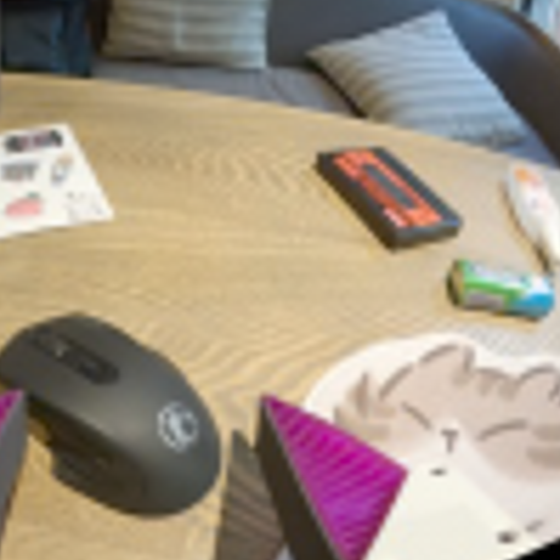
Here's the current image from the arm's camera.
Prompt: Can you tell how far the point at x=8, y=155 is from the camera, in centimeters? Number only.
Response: 36.2

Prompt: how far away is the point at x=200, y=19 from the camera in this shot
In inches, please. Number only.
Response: 44.0

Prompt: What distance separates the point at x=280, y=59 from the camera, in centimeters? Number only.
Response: 127.6

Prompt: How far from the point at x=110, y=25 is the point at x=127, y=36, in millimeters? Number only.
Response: 66

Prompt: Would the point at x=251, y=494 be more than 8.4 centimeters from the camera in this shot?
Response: yes

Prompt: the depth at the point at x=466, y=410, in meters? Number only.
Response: 0.266

